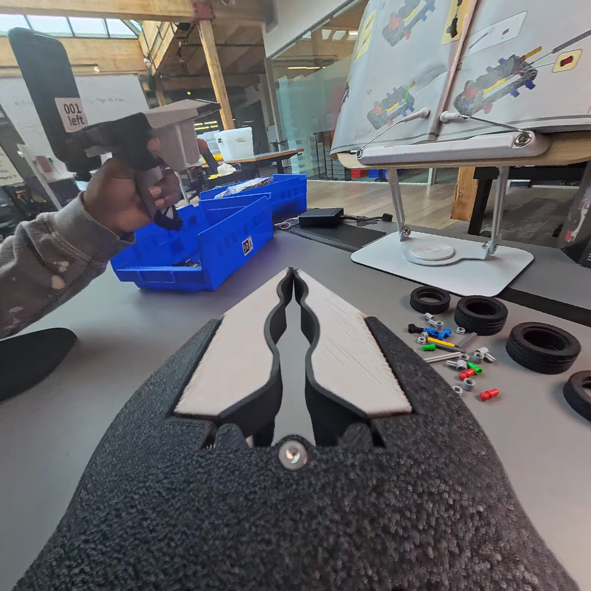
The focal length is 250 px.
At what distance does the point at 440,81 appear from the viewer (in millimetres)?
278

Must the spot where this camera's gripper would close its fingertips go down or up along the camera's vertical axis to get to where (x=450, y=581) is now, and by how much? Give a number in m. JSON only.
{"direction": "down", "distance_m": 0.057}

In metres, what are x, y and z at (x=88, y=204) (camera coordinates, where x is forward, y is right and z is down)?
(0.291, -0.243, -0.106)

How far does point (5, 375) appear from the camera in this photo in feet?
0.97

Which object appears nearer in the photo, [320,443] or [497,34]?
[320,443]

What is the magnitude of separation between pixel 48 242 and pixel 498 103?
0.50m

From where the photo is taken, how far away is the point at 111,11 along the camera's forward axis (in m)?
3.69

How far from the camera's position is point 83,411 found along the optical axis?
252 millimetres

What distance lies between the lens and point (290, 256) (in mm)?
508

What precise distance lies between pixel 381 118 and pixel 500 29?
131 millimetres

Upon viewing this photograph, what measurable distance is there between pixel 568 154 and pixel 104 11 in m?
6.14

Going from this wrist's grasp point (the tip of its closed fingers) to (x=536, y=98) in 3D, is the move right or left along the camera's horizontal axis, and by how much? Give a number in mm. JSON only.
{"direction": "right", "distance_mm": 210}

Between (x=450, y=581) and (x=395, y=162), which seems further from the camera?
(x=395, y=162)

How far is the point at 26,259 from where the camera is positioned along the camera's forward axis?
28.5 cm

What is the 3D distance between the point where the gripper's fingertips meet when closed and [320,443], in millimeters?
134

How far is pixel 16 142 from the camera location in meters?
1.71

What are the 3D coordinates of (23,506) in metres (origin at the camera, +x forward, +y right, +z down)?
(0.185, -0.203, 0.158)

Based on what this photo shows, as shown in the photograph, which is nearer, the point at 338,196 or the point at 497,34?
the point at 497,34

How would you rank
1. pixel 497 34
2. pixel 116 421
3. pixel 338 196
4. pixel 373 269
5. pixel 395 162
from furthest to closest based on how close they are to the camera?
pixel 338 196, pixel 373 269, pixel 395 162, pixel 497 34, pixel 116 421

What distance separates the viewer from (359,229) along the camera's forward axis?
57.4 centimetres

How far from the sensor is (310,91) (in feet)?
15.92

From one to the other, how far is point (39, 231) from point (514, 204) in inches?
132.48

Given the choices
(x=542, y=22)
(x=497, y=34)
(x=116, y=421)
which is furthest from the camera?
(x=497, y=34)

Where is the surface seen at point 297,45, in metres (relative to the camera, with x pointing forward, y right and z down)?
(4.683, 0.044, -4.717)

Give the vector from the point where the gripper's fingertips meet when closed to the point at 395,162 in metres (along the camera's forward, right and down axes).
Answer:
(0.190, 0.138, -0.169)

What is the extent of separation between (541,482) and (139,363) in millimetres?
373

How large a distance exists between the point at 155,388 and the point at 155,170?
1.033ft
